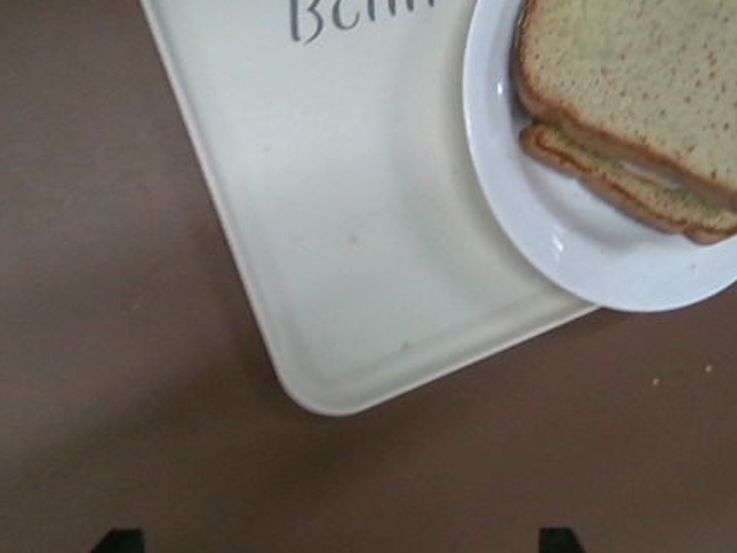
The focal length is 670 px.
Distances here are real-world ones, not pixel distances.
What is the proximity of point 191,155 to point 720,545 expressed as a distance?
405 millimetres

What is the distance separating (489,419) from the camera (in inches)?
14.56

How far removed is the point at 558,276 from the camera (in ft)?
1.119

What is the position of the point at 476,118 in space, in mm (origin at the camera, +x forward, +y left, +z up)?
(318, -51, 75)

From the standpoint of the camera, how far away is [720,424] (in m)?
0.416

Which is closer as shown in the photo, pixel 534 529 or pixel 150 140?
pixel 150 140

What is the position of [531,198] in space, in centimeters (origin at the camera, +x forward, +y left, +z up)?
(34.0, -8.3, 4.0)

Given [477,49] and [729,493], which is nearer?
[477,49]

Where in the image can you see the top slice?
(665, 50)

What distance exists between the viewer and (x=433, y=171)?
0.349 metres

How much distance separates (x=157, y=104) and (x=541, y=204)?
194 mm

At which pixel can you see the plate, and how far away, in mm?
(553,214), 348 mm

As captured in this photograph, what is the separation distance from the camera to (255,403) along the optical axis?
33.2 centimetres

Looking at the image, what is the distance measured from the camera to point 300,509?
343mm

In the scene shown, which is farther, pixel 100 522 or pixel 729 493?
pixel 729 493

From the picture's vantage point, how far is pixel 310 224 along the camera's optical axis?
33.1cm

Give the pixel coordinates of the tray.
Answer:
(346, 214)

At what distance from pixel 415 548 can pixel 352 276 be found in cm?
15.6

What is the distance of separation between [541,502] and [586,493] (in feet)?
0.100

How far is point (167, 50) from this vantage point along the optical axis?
30.2 cm
